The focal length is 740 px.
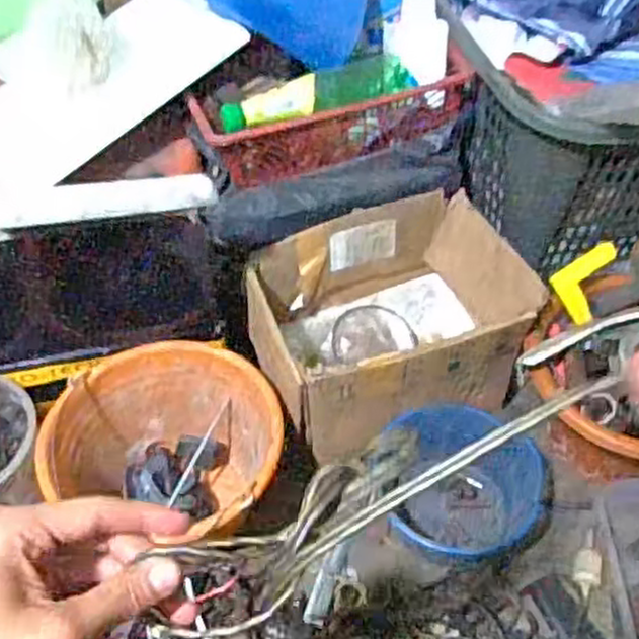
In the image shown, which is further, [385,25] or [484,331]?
[385,25]

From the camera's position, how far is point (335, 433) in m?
0.815

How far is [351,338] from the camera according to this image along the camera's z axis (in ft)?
3.202

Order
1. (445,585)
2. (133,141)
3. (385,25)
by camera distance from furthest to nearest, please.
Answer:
(385,25) → (133,141) → (445,585)

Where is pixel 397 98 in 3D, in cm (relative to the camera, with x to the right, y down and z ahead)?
(9.2, -25.8, 92.8)

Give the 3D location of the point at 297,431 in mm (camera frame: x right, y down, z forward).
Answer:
(-26, 131, 834)

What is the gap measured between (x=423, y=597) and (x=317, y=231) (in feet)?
1.468

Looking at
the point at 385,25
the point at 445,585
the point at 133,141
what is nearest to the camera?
the point at 445,585

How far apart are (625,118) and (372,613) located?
1.954 feet

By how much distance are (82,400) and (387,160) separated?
465mm

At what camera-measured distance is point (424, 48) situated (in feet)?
3.152

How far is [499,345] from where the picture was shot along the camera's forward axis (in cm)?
84.4

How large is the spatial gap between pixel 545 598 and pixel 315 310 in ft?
1.466

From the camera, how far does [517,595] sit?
80.3 centimetres

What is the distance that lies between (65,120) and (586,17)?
63.9 cm

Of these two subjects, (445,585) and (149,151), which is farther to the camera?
(149,151)

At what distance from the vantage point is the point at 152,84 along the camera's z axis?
88.3 cm

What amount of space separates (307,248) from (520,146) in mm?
284

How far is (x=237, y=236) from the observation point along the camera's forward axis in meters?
0.910

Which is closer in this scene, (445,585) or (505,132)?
(445,585)

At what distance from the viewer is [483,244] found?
0.922 meters

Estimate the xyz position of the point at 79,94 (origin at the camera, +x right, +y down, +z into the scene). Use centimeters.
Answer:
(-27.1, -24.7, 86.1)

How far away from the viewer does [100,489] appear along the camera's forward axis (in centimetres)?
85.9
